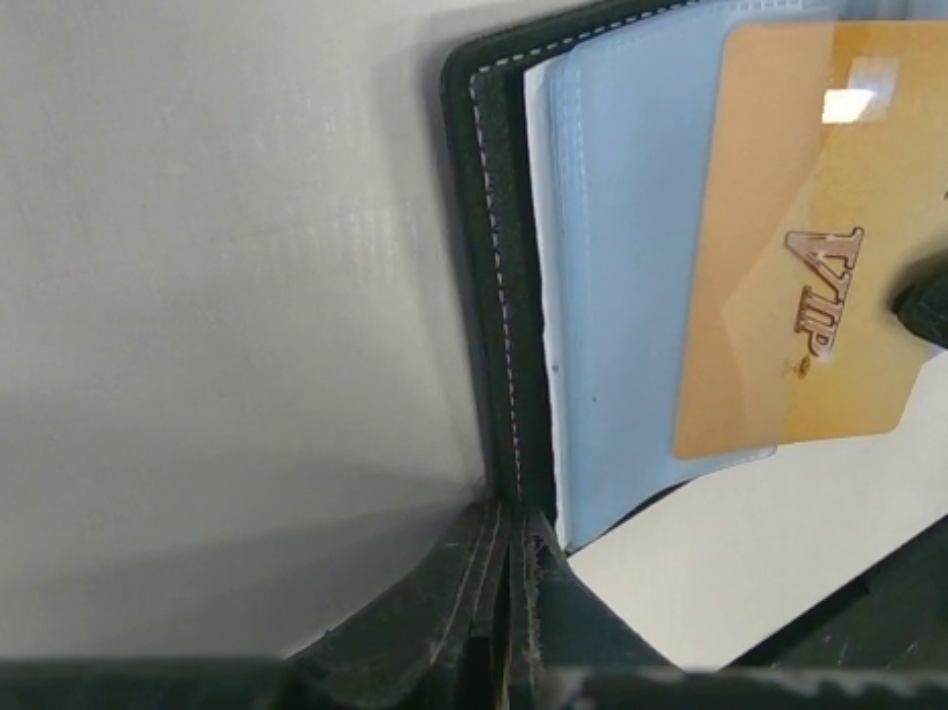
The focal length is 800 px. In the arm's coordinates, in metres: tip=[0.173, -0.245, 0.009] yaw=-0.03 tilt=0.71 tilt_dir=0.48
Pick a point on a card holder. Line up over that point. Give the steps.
Card holder: at (498, 240)
Where the gripper would land: (505, 510)
Error right in the image ≈ -0.005 m
Error up in the image ≈ 0.056 m
Image right, in the arm's axes = (cos(yaw), sin(yaw)) = (cos(-0.03), sin(-0.03)) = (1.000, -0.030)
Image up, in the arm's axes = (-sin(yaw), cos(yaw)) = (0.030, 1.000)
Move = error right * image right + error up * image up = -0.005 * (1.000, -0.030) + 0.056 * (0.030, 1.000) = (-0.003, 0.056) m
Goal = tip + move = (0.173, -0.245) + (-0.003, 0.056) = (0.170, -0.189) m
Distance to move = sqrt((-0.003)^2 + 0.056^2) = 0.056 m
Already lined up (within 0.02 m)? 0.056 >= 0.02, so no
